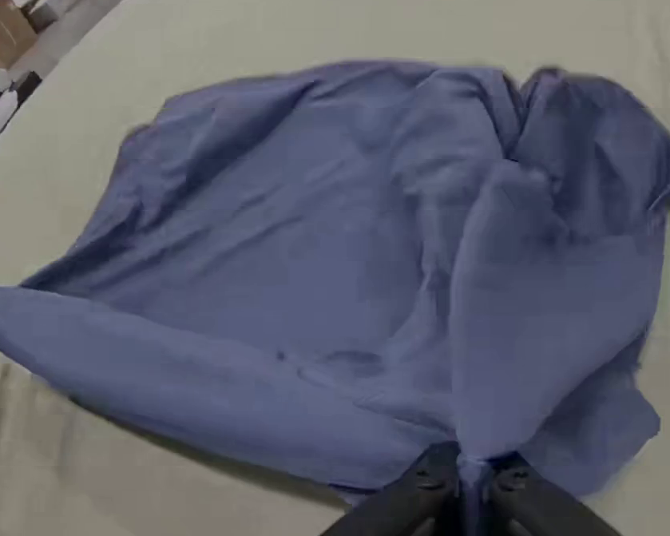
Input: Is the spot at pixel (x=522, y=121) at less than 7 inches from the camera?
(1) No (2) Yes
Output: (1)
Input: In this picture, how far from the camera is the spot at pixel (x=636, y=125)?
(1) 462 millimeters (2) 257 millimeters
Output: (2)
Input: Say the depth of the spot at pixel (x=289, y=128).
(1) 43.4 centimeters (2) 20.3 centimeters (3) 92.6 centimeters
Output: (1)
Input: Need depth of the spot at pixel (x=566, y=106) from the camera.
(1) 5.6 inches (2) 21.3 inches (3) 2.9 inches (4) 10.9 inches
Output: (4)
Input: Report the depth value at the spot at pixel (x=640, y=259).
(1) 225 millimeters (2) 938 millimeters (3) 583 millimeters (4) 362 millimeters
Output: (1)
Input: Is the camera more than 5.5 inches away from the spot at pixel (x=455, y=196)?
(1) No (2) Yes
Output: (2)
